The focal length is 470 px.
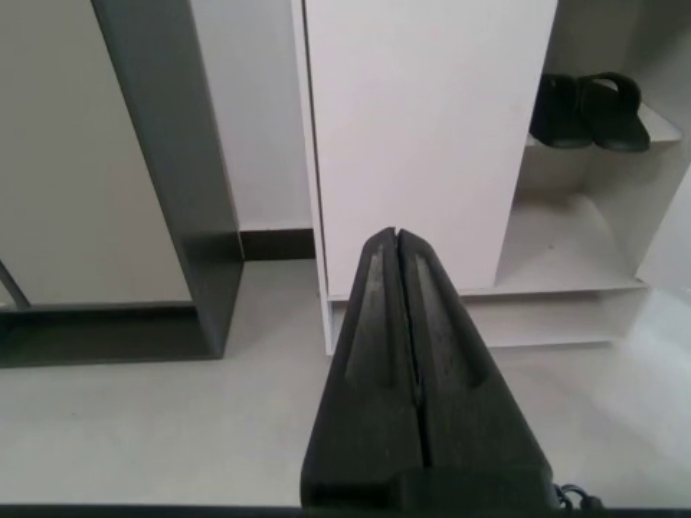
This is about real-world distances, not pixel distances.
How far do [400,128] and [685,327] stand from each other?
56.1 centimetres

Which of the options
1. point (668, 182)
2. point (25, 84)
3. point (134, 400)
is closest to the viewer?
point (25, 84)

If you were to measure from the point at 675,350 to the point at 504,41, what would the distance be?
544 millimetres

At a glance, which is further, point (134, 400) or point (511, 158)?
point (134, 400)

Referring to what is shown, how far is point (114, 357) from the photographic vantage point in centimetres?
68.1

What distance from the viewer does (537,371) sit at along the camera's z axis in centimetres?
67.0

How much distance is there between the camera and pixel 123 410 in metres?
0.65

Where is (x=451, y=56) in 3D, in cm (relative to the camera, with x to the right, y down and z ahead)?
(9.4, -18.0, 42.8)

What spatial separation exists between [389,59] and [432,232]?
0.666 feet

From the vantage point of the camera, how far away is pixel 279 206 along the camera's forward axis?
0.80 metres

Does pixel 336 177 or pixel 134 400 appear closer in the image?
pixel 336 177

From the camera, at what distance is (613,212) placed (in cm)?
67.6

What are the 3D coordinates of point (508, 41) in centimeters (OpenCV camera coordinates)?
(14.4, -19.2, 42.1)

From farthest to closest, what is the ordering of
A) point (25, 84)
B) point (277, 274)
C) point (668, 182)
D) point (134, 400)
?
point (277, 274)
point (134, 400)
point (668, 182)
point (25, 84)

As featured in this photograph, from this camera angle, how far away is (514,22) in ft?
1.35

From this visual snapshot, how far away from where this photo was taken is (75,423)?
63.4 cm

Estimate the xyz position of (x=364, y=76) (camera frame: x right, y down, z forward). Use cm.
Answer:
(1.8, -16.5, 43.8)

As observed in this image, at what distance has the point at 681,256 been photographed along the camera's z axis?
0.55 metres

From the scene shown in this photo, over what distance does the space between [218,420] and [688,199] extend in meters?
0.62

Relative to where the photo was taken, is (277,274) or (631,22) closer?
(631,22)

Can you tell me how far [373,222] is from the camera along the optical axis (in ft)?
1.78

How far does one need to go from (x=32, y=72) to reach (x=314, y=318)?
0.47m

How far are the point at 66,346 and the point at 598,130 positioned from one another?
2.431 feet
